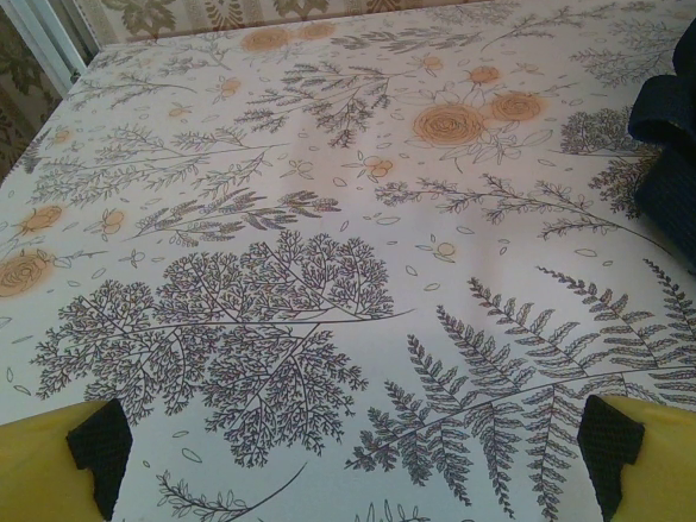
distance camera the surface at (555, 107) 26.2 cm.
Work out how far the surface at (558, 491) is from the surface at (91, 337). 19.1 cm.
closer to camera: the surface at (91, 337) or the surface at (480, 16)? The surface at (91, 337).
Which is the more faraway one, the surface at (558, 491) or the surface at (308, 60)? The surface at (308, 60).
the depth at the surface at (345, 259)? 21.2 cm.
